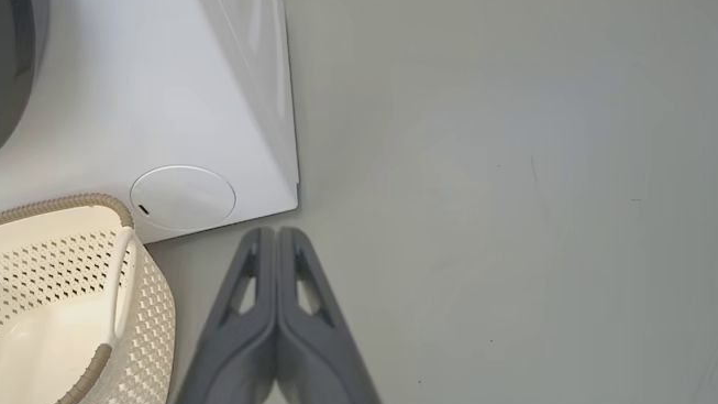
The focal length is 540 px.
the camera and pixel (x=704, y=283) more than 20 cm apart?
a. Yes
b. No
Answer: a. Yes
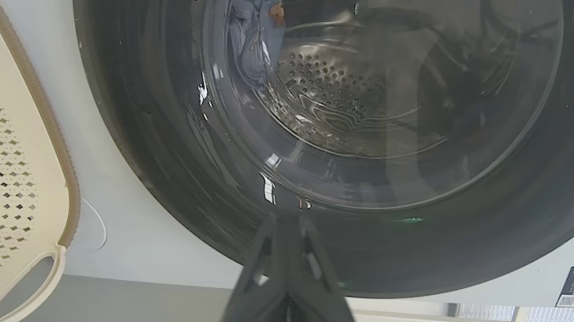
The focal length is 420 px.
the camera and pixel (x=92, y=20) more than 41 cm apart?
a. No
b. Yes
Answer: a. No
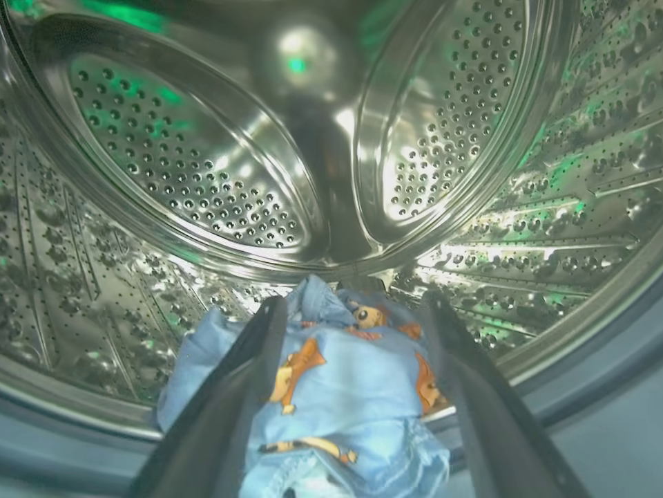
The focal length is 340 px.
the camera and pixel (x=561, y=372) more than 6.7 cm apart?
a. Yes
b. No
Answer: a. Yes
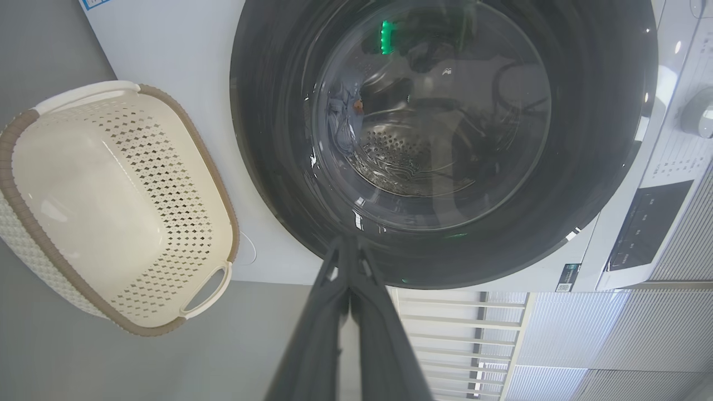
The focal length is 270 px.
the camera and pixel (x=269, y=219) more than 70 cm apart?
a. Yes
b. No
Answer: b. No
